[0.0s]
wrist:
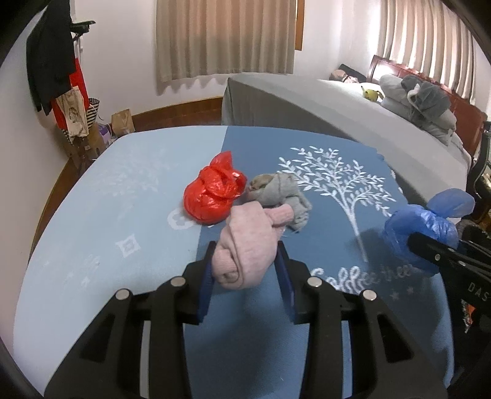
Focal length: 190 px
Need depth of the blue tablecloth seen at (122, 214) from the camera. About 19.6 cm.
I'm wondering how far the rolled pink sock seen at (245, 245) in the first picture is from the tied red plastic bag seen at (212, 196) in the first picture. About 9.0 cm.
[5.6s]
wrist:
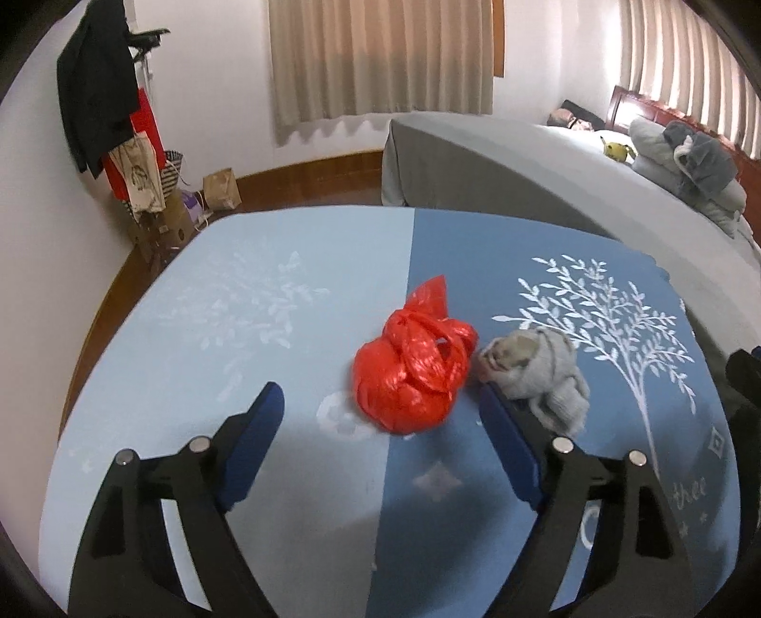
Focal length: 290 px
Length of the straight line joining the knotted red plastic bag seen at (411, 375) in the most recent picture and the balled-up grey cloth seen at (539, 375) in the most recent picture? About 6.4 cm.
